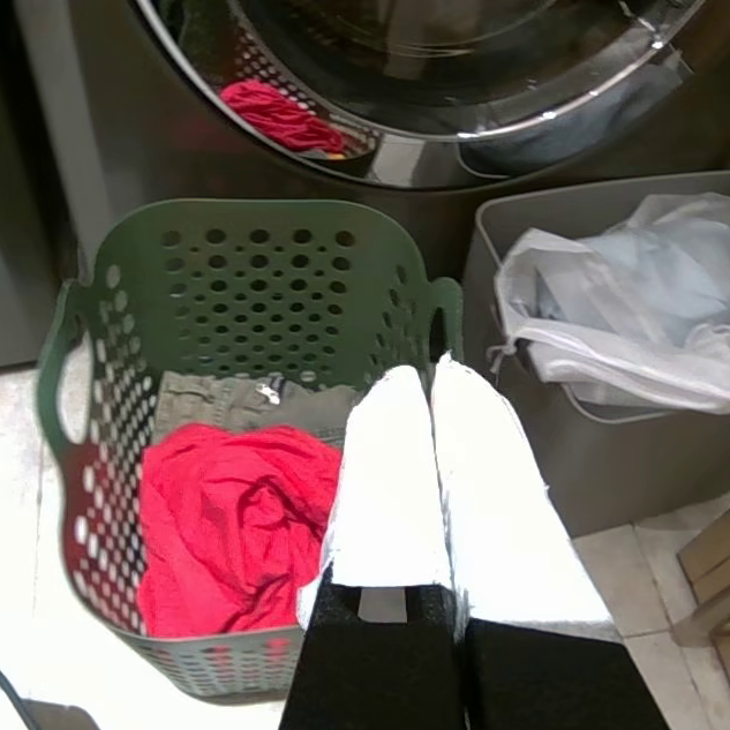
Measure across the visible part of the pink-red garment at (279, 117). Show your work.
True span: about 10.4 cm
Opposite edges: (231, 84), (333, 154)
Span in the image = sqrt((333 - 231)^2 + (154 - 84)^2) = 124 px
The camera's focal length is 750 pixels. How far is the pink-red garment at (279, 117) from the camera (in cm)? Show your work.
Depth = focal length * true span / span in the image = 750 * 10.4 / 124 = 62.9 cm
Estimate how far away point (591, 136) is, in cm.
68.4
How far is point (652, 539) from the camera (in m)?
0.86
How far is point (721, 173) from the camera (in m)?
0.76
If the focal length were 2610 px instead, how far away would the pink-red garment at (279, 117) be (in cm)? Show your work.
Depth = focal length * true span / span in the image = 2610 * 10.4 / 124 = 218.9 cm
